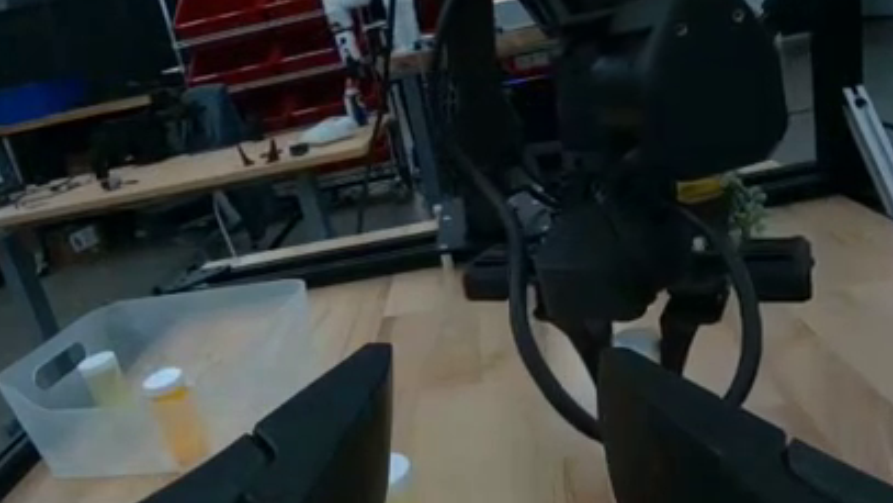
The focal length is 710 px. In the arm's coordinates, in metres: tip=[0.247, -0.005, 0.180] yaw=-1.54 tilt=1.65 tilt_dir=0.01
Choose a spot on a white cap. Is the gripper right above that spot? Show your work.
White cap: at (163, 383)
Going straight down, the gripper lands: below the picture
Error right in the picture ≈ -0.218 m
Error up in the picture ≈ 0.325 m
Picture right, in the arm's axes = (cos(yaw), sin(yaw)) = (cos(-1.54), sin(-1.54)) = (0.031, -1.000)
Picture up, in the arm's axes = (-sin(yaw), cos(yaw)) = (1.000, 0.031)
Move = error right × picture right + error up × picture up = -0.218 × (0.031, -1.000) + 0.325 × (1.000, 0.031) = (0.318, 0.228) m
Target = tip + move = (0.247, -0.005) + (0.318, 0.228) = (0.565, 0.223) m
Distance to move = √(0.318² + 0.228²) = 0.391 m
Lined up (within 0.02 m)? 0.391 ≥ 0.02, so no
